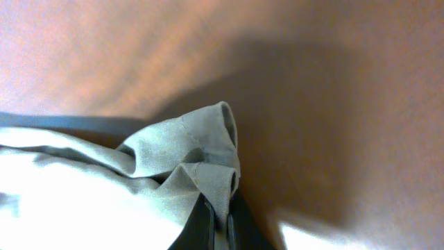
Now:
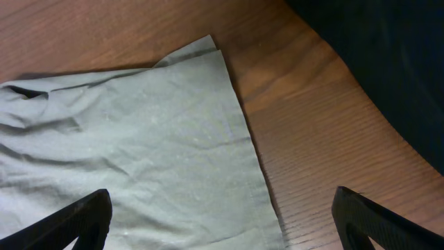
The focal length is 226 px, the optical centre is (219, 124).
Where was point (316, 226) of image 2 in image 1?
out of view
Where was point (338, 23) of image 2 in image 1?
out of view
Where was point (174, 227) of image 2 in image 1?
out of view
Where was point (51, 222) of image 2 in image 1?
on the gripper
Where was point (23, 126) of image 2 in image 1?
out of view
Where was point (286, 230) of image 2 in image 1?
out of view
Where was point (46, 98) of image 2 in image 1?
out of view
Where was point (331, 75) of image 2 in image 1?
out of view
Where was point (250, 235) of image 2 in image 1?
out of view
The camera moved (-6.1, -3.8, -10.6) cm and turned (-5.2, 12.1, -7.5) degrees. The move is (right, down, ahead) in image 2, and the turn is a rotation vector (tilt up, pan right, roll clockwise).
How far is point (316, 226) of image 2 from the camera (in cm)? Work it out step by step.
Same point in image 1: out of view, so can't triangulate
Estimated depth ≈ 22.0 cm
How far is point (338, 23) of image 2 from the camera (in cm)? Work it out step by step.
Same point in image 1: out of view, so can't triangulate
Estimated depth ≈ 20.7 cm
